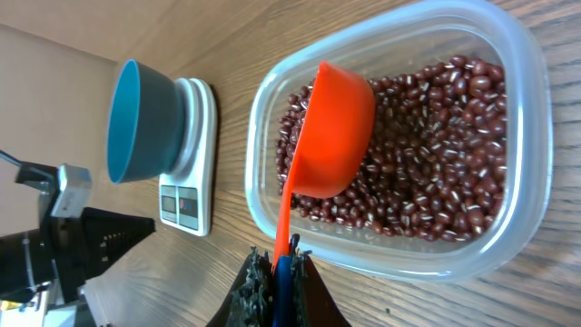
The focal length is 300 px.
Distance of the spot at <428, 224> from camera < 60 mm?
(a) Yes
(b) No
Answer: (b)
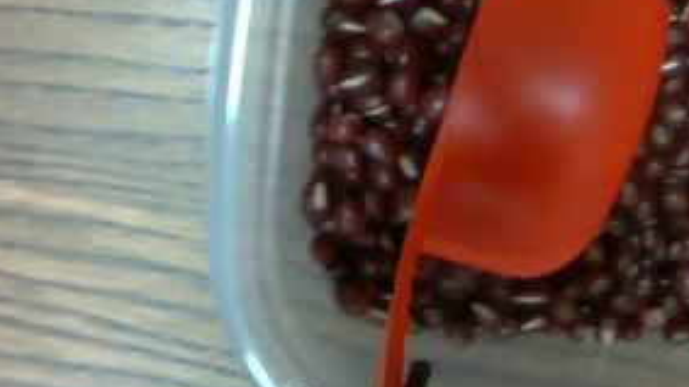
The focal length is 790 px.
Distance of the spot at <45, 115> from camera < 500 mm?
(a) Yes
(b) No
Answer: (a)
